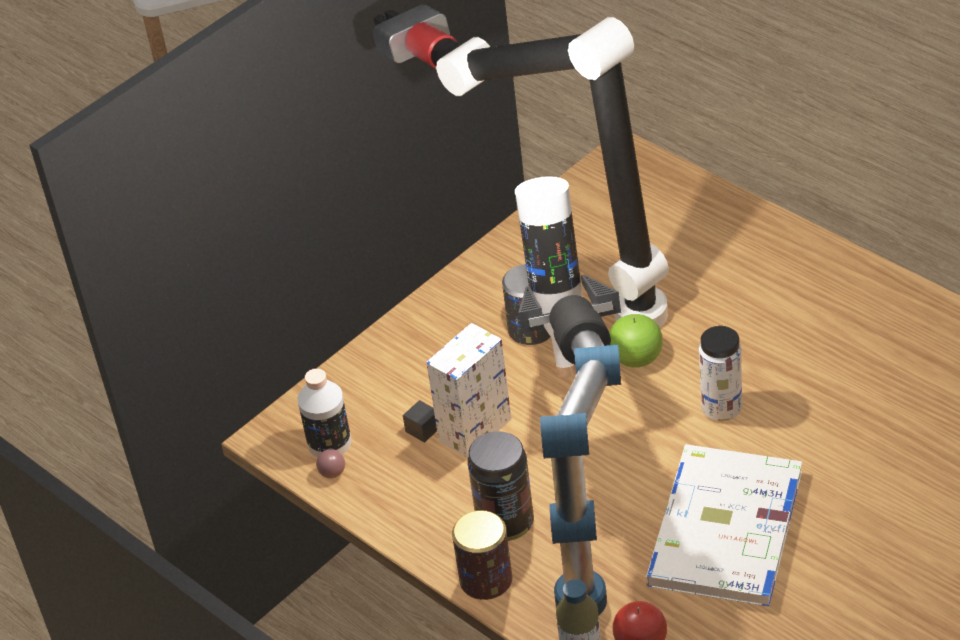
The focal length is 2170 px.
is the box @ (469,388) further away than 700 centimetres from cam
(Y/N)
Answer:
N
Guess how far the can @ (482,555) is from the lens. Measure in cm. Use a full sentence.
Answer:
The scene depth at the can @ (482,555) is 292 centimetres.
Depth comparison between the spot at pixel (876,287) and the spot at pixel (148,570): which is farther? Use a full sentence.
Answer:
As for the spot at pixel (876,287) and the spot at pixel (148,570), the farther away is the spot at pixel (876,287).
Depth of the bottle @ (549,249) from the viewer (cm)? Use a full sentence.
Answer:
The depth of the bottle @ (549,249) is 308 centimetres.
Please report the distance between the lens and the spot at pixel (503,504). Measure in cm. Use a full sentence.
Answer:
From the viewpoint of this photo, the spot at pixel (503,504) is 301 centimetres away.
